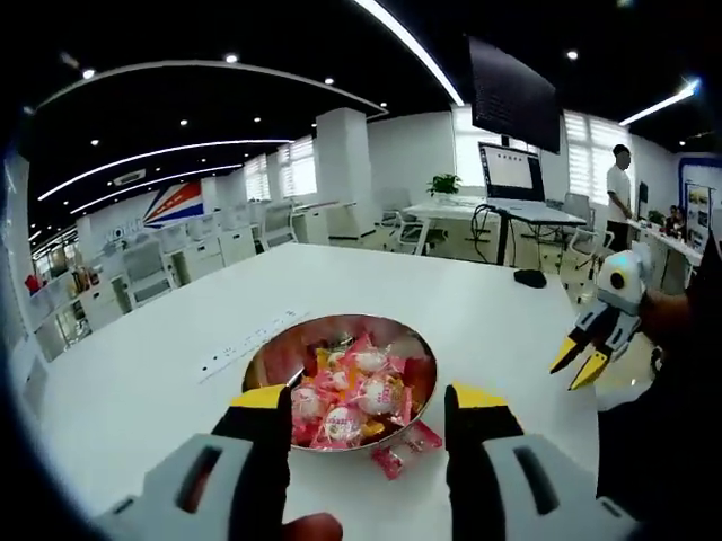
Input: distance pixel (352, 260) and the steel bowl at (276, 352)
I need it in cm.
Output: It's about 57.3cm.
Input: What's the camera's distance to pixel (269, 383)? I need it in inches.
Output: Around 9.3in.
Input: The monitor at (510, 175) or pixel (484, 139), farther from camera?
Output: Probably pixel (484, 139).
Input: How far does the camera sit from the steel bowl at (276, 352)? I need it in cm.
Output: Close to 26.9cm.
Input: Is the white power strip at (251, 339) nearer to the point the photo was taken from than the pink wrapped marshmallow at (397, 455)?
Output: No
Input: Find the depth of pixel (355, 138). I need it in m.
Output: Roughly 3.870m.
